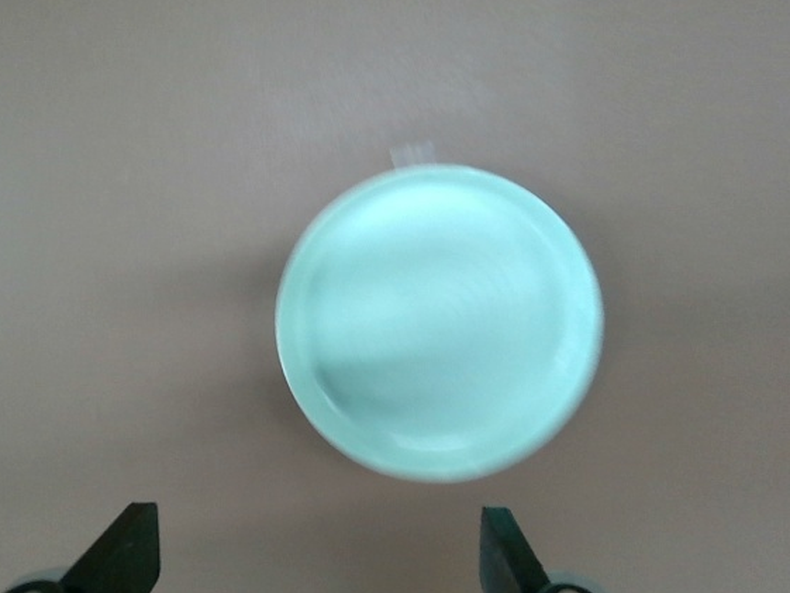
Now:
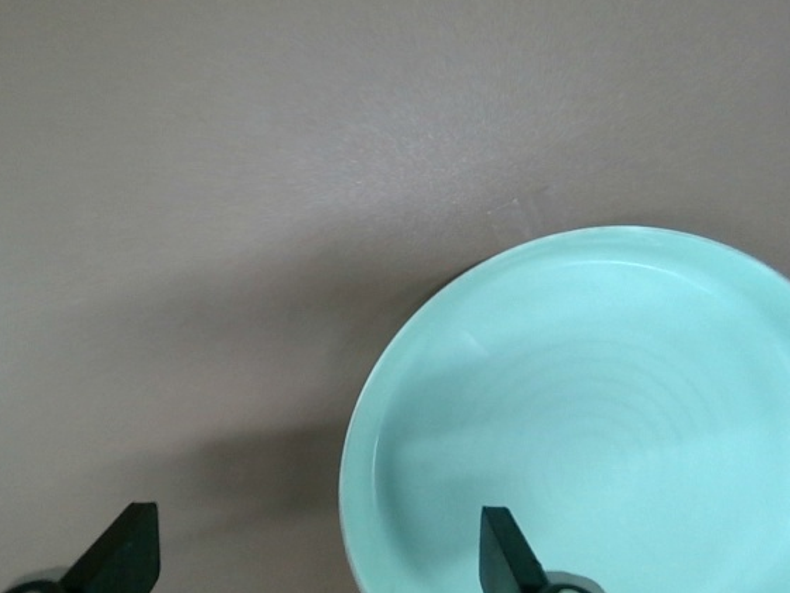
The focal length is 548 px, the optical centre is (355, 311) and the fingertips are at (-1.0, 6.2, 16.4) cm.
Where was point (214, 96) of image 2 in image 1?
[227, 52]
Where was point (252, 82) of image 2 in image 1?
[252, 47]
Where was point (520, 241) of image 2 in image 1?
[406, 171]
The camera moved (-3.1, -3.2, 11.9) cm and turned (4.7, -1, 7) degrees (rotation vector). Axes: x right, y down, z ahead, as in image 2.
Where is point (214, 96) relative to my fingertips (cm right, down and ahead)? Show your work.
Match in image 1: (227, 52)
Lens distortion: small
With the camera's turn undone = (227, 52) rotated by (-4.7, 1, -7) degrees = (214, 122)
Parallax in y = 122 - 96 = 26 px
Pixels from centre = 122 - 311 = -189 px
Depth = (focal length × move down - pixels from centre × move ahead) / parallax = (548 × (-3.2) - (-189) × 11.9) / 26 = (-1753.6 - (-2249.1)) / 26 = 495.5 / 26 = 19.1 cm
Right of the camera = (x - centre x) × depth / focal length = (214 - 355) × 19.1 / 548 = -4.9 cm
Down from the camera = (y - centre y) × depth / focal length = (96 - 311) × 19.1 / 548 = -7.5 cm
Offset = (right, down, depth) - fingertips = (-4.9, -7.5, 19.1) - (-1.0, 6.2, 16.4) = (-3.9, -13.7, 2.7) cm
Is that point where the fingertips would close? no
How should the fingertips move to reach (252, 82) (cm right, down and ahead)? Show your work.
Match in image 1: (252, 47)
Lens distortion: small
With the camera's turn undone = (252, 47) rotated by (-4.7, 1, -7) degrees = (238, 114)
Parallax in y = 114 - 82 = 32 px
Pixels from centre = 114 - 311 = -197 px
Depth = (focal length × move down - pixels from centre × move ahead) / parallax = (548 × (-3.2) - (-197) × 11.9) / 32 = (-1753.6 - (-2344.3)) / 32 = 590.7 / 32 = 18.5 cm
Right of the camera = (x - centre x) × depth / focal length = (252 - 355) × 18.5 / 548 = -3.5 cm
Down from the camera = (y - centre y) × depth / focal length = (82 - 311) × 18.5 / 548 = -7.7 cm
Offset = (right, down, depth) - fingertips = (-3.5, -7.7, 18.5) - (-1.0, 6.2, 16.4) = (-2.5, -13.9, 2.1) cm
Is that point where the fingertips would close? no
